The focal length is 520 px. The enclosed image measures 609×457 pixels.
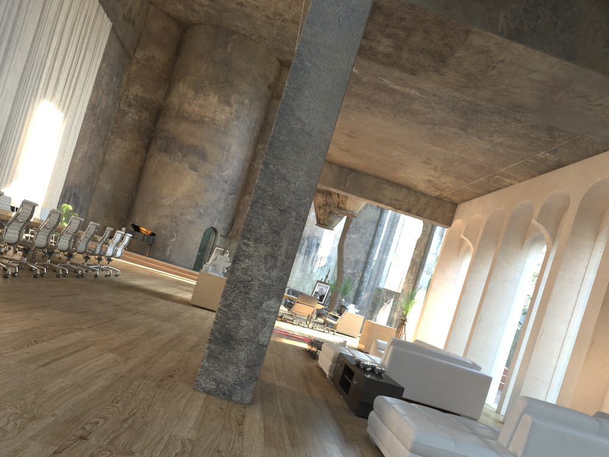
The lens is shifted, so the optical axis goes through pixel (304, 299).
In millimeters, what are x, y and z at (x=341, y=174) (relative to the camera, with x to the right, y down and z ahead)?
(815, -2774, 11646)

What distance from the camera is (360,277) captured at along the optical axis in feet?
60.1

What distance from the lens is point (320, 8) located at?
3.88 m

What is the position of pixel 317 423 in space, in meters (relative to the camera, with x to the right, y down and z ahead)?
(0.10, 0.96, 4.02)

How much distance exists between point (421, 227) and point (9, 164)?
3254 centimetres

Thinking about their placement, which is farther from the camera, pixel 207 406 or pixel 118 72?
pixel 118 72

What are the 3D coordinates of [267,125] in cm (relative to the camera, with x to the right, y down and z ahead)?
(-186, -885, 2660)

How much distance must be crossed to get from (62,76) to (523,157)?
15961mm

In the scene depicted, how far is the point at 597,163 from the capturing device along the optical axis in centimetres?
697

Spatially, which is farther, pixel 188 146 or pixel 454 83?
pixel 188 146

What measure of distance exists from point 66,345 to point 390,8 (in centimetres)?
365

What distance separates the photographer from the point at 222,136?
24.7m

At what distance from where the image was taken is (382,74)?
6.60 meters

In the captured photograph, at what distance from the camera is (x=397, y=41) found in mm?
4546

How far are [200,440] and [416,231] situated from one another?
41.7 meters

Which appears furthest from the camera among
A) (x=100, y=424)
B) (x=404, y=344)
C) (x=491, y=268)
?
(x=491, y=268)

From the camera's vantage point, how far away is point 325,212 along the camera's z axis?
20.6m

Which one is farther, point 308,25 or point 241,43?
point 241,43

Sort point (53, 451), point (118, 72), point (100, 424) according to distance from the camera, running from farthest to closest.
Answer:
point (118, 72)
point (100, 424)
point (53, 451)

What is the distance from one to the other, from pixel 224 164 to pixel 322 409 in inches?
868

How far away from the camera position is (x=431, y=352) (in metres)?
6.60

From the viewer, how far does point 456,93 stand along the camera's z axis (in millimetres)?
6493

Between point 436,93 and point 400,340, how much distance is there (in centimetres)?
318
